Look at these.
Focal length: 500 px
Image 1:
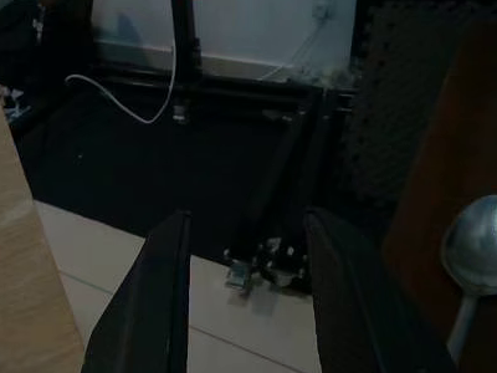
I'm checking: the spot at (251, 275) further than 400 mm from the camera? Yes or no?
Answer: Yes.
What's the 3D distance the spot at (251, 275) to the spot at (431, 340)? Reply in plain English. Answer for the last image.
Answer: Close to 999 mm.
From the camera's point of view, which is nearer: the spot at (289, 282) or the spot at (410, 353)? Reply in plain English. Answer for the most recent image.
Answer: Going with the spot at (410, 353).
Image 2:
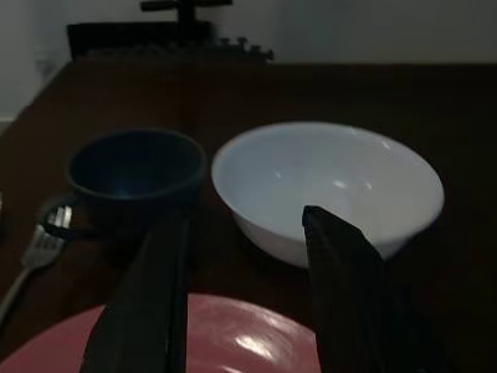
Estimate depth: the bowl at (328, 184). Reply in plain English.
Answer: About 416 mm from the camera.
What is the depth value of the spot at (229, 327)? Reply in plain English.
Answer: Depth: 295 mm.
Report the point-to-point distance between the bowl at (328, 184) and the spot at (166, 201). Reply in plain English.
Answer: About 143 mm apart.
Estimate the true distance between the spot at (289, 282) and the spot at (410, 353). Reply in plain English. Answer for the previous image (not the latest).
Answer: I'd say 987 mm.
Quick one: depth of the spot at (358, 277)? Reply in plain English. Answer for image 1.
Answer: Estimated at 84 mm.
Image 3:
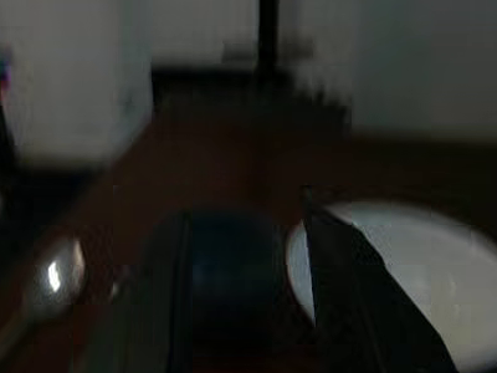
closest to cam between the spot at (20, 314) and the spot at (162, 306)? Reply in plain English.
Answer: The spot at (162, 306).
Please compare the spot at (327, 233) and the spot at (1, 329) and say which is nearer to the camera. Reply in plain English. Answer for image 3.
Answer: The spot at (327, 233) is nearer.
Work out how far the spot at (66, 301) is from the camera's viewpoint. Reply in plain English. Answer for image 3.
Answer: 404 mm.
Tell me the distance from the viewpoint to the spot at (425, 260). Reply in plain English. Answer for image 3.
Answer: The camera is 442 mm from the spot at (425, 260).
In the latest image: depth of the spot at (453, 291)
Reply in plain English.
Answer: Roughly 418 mm from the viewpoint.
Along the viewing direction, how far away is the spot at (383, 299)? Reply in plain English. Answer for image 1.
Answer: Estimated at 80 mm.
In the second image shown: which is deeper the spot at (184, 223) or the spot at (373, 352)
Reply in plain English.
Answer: the spot at (184, 223)
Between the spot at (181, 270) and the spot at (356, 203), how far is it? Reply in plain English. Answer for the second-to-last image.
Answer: Around 337 mm.
